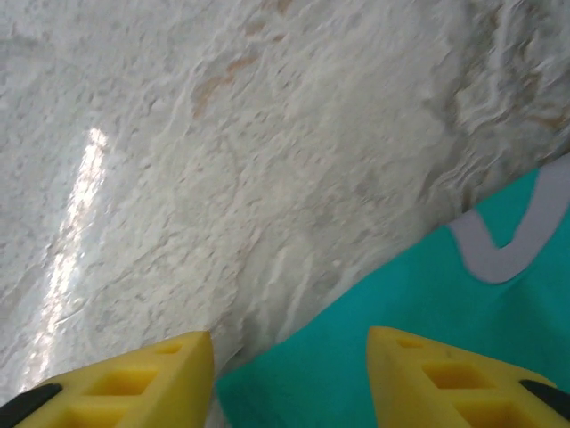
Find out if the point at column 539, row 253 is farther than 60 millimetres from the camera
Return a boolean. True
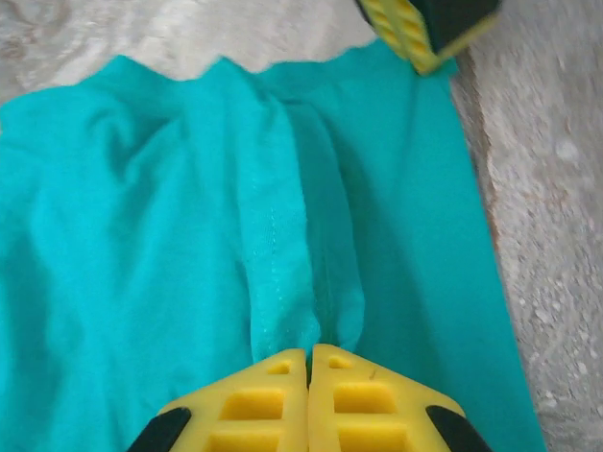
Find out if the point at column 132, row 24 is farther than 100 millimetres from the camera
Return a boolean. True
